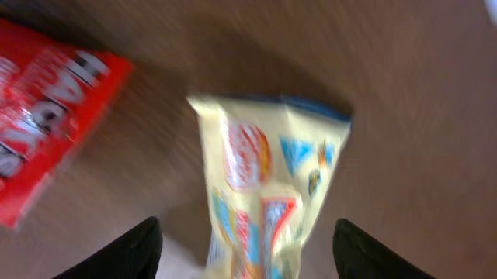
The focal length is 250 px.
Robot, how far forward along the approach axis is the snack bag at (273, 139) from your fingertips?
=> 0.083 meters
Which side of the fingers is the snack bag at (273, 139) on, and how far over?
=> right by 0.018 meters
